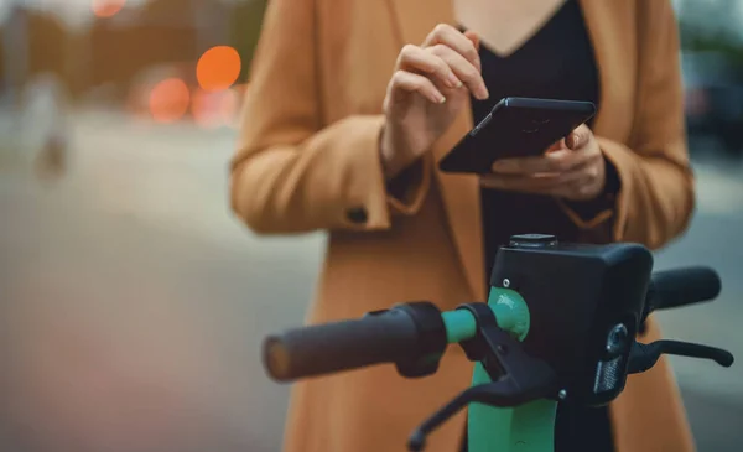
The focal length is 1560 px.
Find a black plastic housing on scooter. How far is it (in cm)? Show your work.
Location: (578, 308)
Endpoints: (546, 235), (617, 395)
Span in pixels = sqrt((617 - 546)^2 + (395 - 235)^2) = 175 px
True span ≈ 14.5 cm
Distance from the camera = focal length * true span / span in pixels = 1560 * 14.5 / 175 = 129.3 cm
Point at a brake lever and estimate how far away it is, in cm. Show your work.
Location: (674, 348)
Endpoints: (629, 356), (729, 352)
Span in pixels = sqrt((729 - 629)^2 + (356 - 352)^2) = 100 px
True span ≈ 9.1 cm
Distance from the camera = focal length * true span / span in pixels = 1560 * 9.1 / 100 = 142.0 cm
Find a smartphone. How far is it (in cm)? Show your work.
Location: (515, 131)
Endpoints: (438, 164), (592, 103)
Span in pixels = sqrt((592 - 438)^2 + (164 - 103)^2) = 166 px
True span ≈ 14.5 cm
Distance from the camera = focal length * true span / span in pixels = 1560 * 14.5 / 166 = 136.3 cm
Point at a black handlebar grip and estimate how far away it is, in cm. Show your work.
Location: (342, 346)
Endpoints: (264, 360), (417, 331)
Span in pixels = sqrt((417 - 264)^2 + (360 - 331)^2) = 156 px
True span ≈ 12.0 cm
Distance from the camera = focal length * true span / span in pixels = 1560 * 12.0 / 156 = 120.0 cm
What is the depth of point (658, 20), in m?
1.663
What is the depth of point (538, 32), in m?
1.564
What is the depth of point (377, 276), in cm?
171.1
